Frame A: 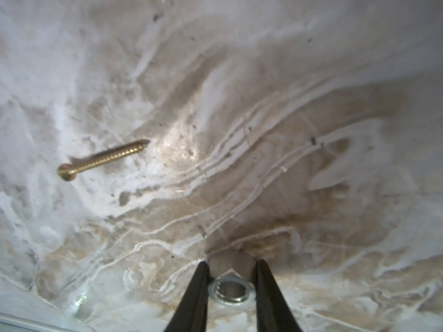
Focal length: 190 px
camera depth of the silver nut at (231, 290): 91 mm
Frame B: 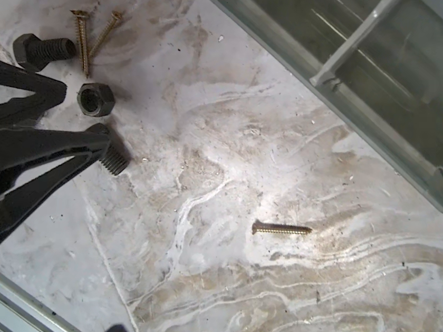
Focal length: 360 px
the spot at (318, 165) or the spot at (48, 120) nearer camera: the spot at (318, 165)
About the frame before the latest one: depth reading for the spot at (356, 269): 85 mm
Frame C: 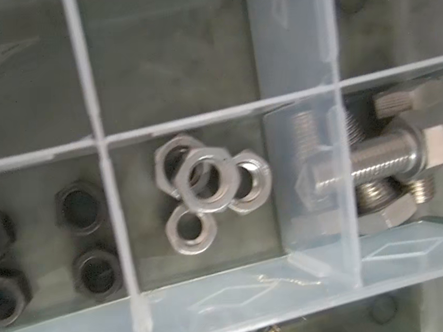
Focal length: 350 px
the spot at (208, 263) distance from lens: 165 mm
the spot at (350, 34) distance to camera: 185 mm
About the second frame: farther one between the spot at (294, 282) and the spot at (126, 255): the spot at (126, 255)
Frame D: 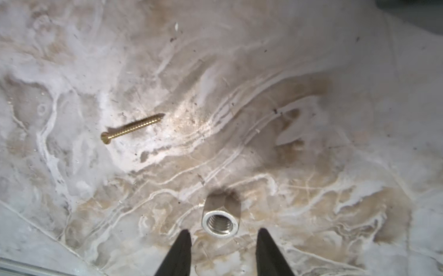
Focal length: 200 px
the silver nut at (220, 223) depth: 130 mm
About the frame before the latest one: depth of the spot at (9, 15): 143 mm
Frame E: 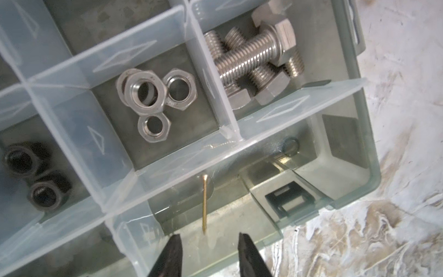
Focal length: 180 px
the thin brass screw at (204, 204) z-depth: 157 mm
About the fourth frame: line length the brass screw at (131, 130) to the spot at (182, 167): 37 mm
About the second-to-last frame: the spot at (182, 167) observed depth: 126 mm
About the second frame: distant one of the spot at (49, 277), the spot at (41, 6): the spot at (49, 277)
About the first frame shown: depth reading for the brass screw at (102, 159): 80 mm
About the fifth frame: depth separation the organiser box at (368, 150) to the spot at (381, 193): 69 mm
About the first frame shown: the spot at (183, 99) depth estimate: 64 mm
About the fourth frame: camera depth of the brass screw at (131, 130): 115 mm
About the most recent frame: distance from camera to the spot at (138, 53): 103 mm
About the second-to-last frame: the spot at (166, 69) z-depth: 99 mm
